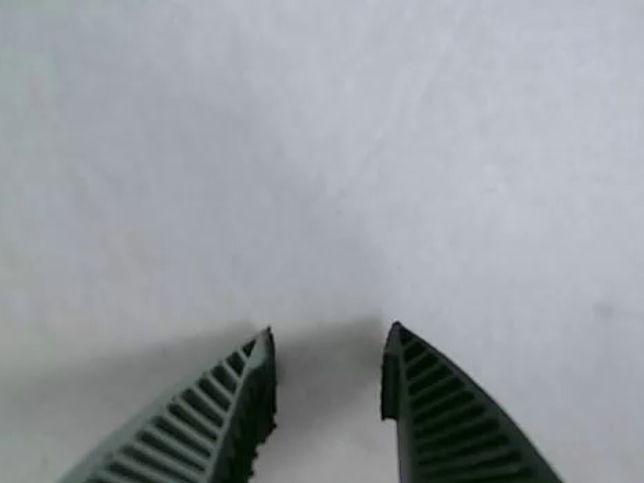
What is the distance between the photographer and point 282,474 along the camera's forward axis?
13.2cm

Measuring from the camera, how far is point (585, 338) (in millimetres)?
148

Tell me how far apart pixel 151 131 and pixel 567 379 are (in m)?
0.11

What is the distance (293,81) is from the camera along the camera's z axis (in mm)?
136

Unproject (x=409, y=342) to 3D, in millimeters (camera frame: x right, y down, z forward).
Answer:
(17, 19, 121)

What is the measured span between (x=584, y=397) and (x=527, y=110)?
68mm

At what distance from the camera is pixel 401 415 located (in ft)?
0.34

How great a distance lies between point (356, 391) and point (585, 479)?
0.06m

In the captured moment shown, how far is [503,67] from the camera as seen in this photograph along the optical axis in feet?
0.48

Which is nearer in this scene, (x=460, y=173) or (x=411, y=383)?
(x=411, y=383)

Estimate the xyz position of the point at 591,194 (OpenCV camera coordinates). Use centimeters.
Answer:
(6.5, -1.1, 15.1)

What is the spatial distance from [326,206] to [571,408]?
0.242 ft

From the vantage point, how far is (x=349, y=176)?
0.14 m

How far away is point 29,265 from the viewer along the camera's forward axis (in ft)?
0.41

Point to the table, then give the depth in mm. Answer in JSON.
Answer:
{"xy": [283, 106], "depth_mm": 135}

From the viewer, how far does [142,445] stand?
9.2 cm

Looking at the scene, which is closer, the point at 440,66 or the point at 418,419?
the point at 418,419
